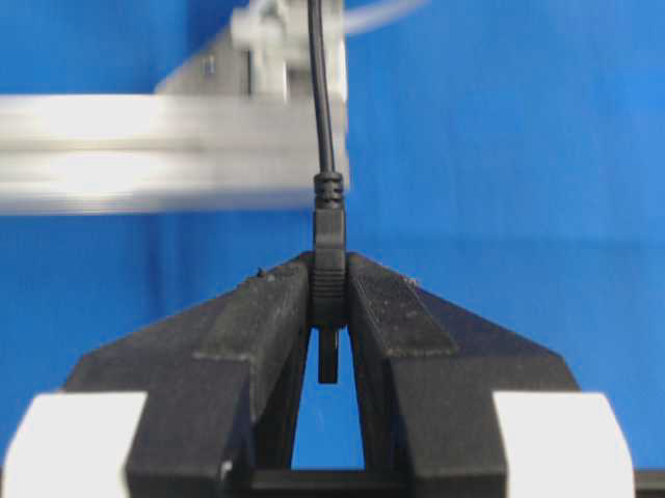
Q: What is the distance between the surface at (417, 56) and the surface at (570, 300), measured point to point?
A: 9.8 cm
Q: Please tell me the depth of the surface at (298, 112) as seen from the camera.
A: 19.4 cm
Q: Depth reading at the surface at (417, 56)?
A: 22.8 cm
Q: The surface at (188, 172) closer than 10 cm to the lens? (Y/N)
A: N
